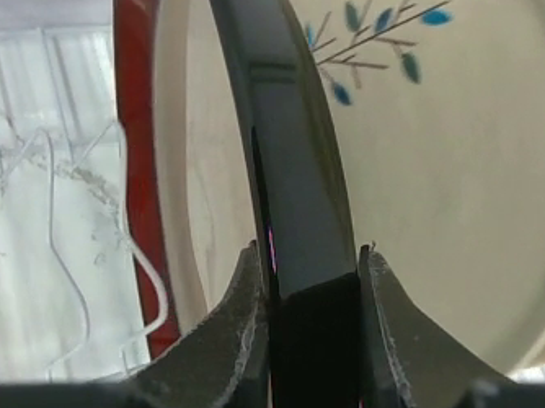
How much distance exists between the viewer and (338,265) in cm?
12.0

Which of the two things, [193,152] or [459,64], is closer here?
[459,64]

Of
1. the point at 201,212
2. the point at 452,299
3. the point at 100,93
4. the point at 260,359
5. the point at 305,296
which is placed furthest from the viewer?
the point at 100,93

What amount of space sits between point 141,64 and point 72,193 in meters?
0.10

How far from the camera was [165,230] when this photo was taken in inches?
10.85

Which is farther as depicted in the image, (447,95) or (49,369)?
(49,369)

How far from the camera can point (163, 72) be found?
25.0cm

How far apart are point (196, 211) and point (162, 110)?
0.04 metres

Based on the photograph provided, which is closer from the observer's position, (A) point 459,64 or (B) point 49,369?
(A) point 459,64

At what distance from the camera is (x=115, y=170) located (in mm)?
338

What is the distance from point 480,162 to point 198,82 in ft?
0.34

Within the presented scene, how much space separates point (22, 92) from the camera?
0.33 metres

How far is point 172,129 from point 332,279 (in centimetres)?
15.7

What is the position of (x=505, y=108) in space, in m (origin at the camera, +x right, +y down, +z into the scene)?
(0.079, -0.033, 0.210)

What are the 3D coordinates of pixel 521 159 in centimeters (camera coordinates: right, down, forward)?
(8.3, -1.5, 20.7)

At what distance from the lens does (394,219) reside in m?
0.25

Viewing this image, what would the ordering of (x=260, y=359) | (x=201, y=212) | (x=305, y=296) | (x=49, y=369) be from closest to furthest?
(x=260, y=359), (x=305, y=296), (x=201, y=212), (x=49, y=369)

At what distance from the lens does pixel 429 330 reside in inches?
3.73

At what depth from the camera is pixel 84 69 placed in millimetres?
348

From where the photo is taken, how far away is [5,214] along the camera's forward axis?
1.030 ft

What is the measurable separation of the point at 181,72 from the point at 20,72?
132mm

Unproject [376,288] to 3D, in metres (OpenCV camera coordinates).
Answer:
(0.019, 0.015, 0.114)

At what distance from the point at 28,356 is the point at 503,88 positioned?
0.23m
